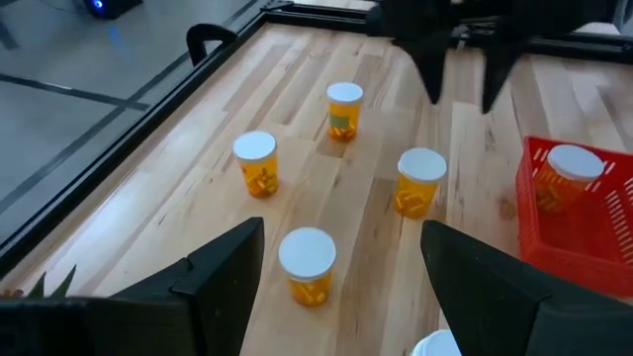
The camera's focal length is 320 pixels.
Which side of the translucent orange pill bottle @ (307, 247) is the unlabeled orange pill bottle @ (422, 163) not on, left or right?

left

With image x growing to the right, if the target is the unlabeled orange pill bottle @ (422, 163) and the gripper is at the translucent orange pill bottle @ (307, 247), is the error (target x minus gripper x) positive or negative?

positive

